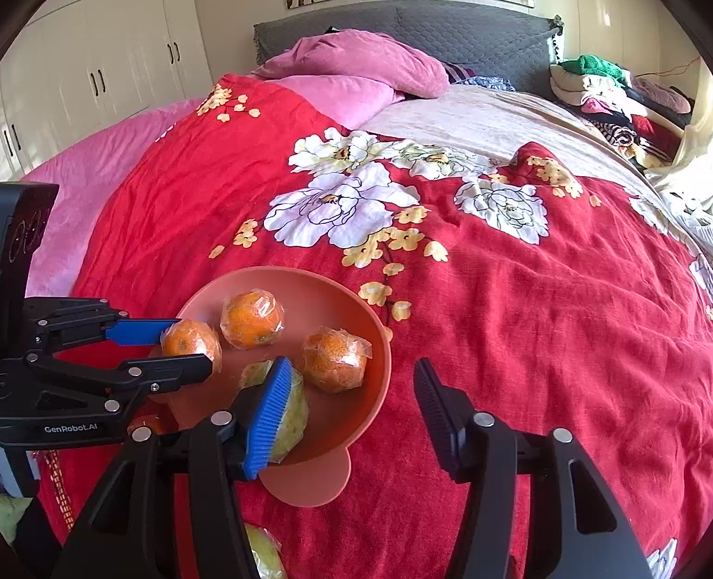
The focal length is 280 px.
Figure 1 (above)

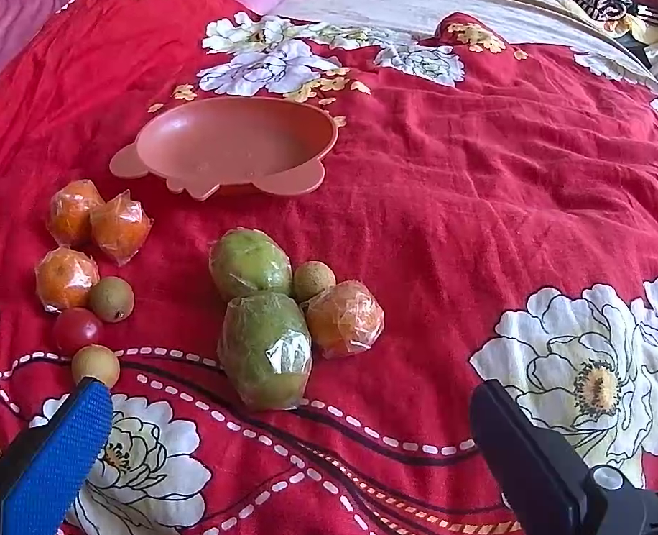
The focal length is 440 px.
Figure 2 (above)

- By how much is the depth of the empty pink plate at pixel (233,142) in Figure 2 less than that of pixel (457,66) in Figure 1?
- 0.771 m
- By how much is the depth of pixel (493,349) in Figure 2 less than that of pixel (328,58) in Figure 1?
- 0.373 m
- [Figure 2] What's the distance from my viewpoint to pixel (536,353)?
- 0.194 m
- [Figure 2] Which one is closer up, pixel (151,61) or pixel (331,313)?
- pixel (331,313)
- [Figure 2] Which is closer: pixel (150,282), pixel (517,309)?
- pixel (517,309)
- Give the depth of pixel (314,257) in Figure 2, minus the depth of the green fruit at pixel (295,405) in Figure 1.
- 0.122 m
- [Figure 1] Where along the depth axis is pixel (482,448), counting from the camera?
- 0.063 m
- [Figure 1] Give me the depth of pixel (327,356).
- 0.148 m
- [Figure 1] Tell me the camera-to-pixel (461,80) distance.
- 1.157 m
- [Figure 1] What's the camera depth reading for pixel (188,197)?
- 0.305 m
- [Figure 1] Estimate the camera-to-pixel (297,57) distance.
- 0.601 m
